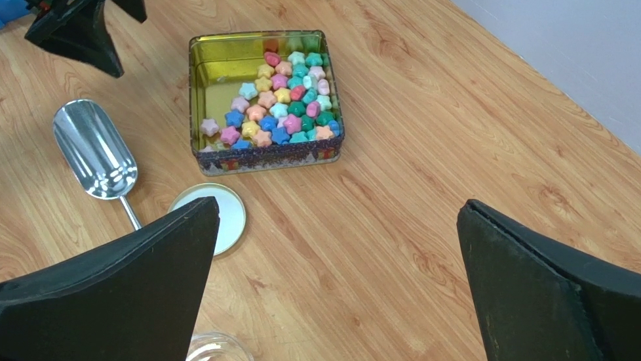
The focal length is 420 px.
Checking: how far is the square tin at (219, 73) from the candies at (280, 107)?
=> 4.0 inches
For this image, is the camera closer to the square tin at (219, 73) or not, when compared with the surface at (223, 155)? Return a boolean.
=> False
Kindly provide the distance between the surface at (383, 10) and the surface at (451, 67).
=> 5.6 inches
